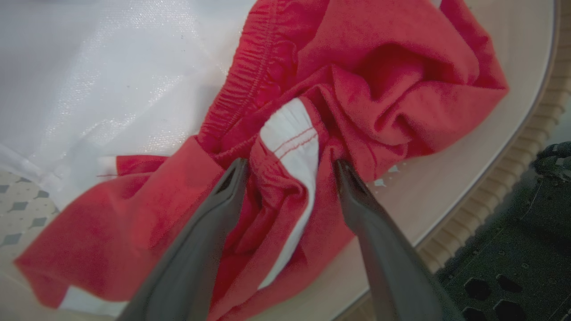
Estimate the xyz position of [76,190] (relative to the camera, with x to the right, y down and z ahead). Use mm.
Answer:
(-148, 15, 144)

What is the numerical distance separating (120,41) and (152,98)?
43 mm

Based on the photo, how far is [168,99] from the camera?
16.2 cm

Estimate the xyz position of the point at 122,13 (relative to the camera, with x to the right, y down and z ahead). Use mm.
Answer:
(-116, -109, 143)

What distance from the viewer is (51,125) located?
14.1cm

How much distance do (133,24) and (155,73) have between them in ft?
0.116

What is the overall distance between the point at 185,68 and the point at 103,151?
8.5 cm

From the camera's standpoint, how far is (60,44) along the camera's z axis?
0.134 metres

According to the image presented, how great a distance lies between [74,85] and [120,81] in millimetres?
30

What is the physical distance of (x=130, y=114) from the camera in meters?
0.156

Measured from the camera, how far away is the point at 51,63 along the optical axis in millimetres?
134

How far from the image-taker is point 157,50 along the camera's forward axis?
155mm

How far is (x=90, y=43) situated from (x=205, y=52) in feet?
0.254

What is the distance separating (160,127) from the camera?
162 mm

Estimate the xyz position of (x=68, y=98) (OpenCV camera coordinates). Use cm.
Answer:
(-15.4, -4.9, 14.3)

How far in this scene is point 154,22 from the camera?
0.494 ft

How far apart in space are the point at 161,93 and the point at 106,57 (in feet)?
0.139

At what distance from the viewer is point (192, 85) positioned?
165mm
